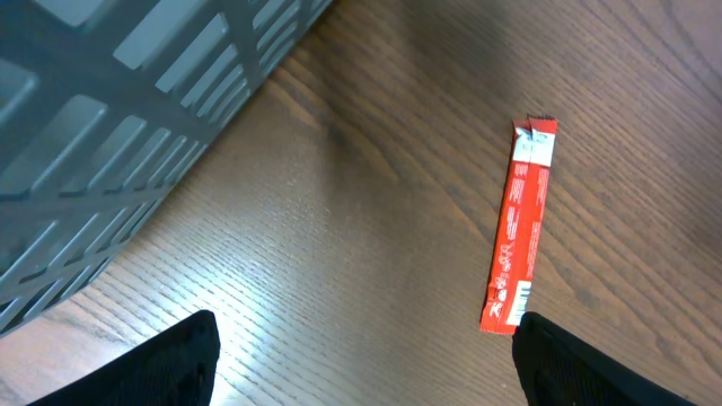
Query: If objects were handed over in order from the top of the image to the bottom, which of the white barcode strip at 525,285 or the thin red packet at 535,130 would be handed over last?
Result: the white barcode strip
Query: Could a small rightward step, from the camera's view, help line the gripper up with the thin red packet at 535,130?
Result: yes
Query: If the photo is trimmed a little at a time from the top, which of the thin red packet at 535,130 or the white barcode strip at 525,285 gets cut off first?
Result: the thin red packet
